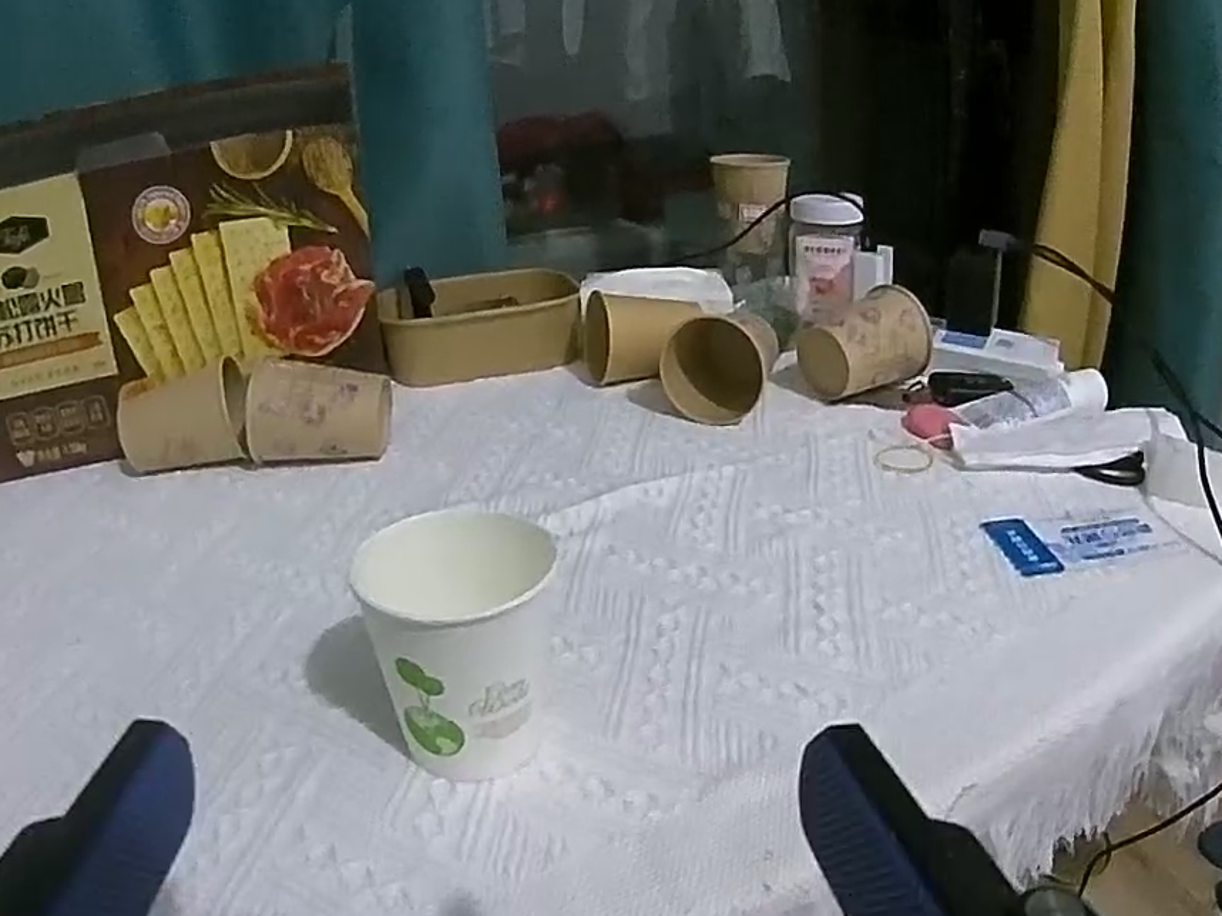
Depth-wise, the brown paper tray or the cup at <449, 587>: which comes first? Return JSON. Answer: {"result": "cup"}
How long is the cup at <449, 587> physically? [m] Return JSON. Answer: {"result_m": 0.100}
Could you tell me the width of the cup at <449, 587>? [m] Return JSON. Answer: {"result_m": 0.060}
